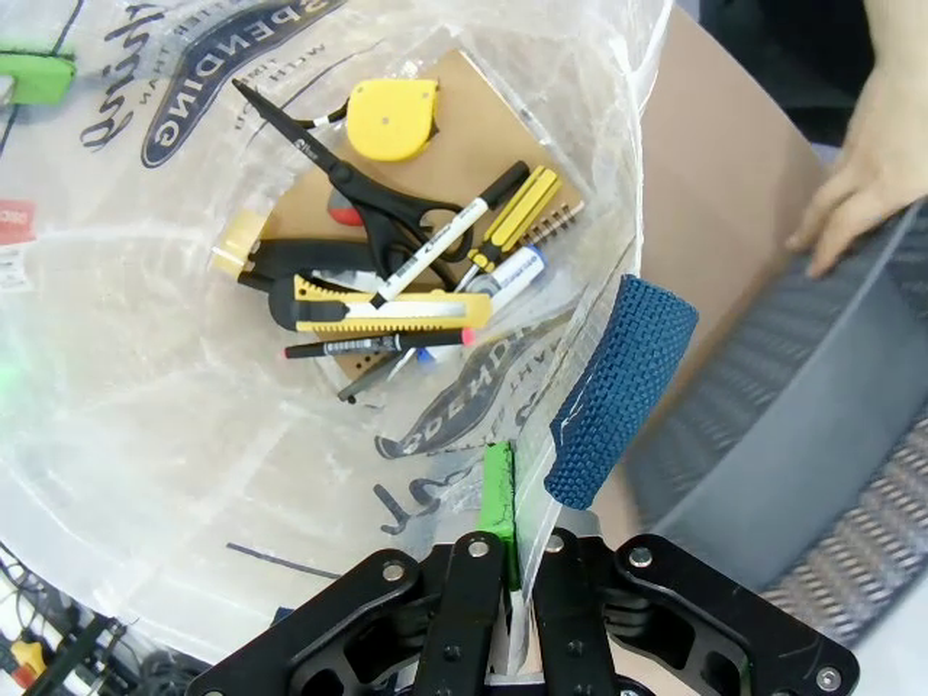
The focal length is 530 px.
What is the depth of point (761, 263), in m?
0.352
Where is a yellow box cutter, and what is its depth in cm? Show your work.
Location: (305, 305)
Edge pixels: (268, 300), (487, 321)
Apparent size = sqrt((487 - 268)^2 + (321 - 300)^2) = 220 px
Real size ≈ 13.6 cm
Depth = focal length * real size / apparent size = 530 * 13.6 / 220 = 32.8 cm
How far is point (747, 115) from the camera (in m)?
0.328
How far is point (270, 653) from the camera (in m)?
0.074
